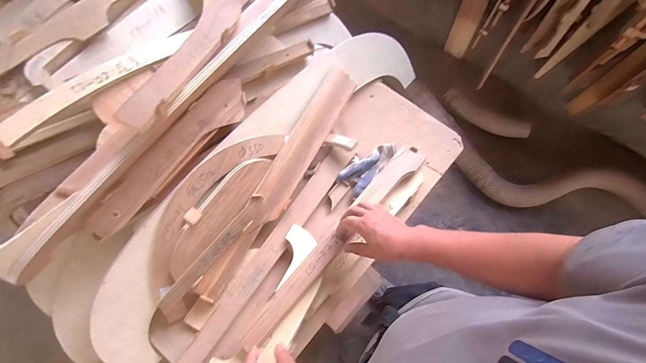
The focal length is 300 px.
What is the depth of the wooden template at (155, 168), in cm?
56.9
